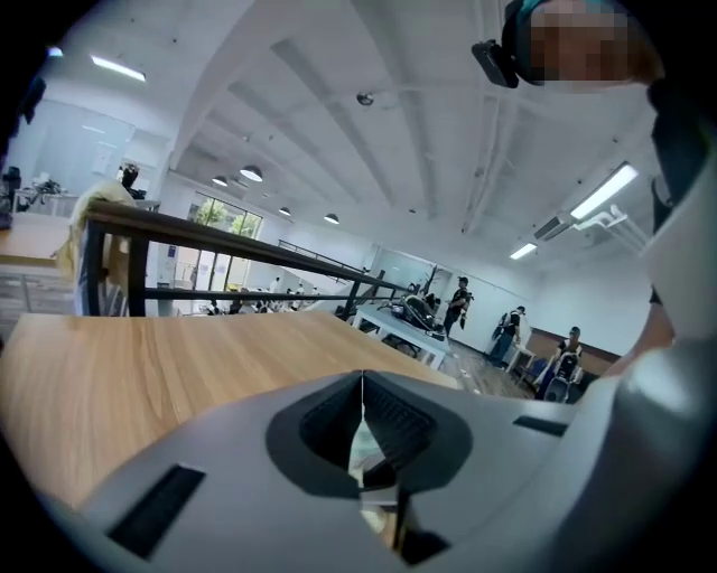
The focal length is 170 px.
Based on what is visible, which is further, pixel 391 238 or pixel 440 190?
pixel 391 238

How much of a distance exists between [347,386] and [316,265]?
0.882 metres

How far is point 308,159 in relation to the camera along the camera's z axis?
377.2 cm

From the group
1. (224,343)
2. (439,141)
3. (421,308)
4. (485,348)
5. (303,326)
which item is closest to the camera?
(224,343)

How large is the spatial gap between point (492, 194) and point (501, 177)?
56.2 cm

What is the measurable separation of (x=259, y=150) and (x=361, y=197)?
3463mm

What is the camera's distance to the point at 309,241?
636.6 cm

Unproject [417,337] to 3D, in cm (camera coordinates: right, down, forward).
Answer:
(44.7, 37.8, 122.0)

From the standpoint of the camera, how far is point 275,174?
15.077ft

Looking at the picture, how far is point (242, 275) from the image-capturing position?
5.801 meters

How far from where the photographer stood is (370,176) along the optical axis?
13.286ft

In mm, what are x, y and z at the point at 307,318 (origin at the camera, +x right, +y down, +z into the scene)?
(-238, 142, 761)

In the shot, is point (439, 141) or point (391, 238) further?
point (391, 238)

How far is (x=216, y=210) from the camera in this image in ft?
14.970

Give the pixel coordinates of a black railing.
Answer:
(169, 229)

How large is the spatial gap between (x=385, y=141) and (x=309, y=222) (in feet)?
14.543

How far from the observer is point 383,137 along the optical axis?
2.630m

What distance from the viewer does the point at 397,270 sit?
5736 mm
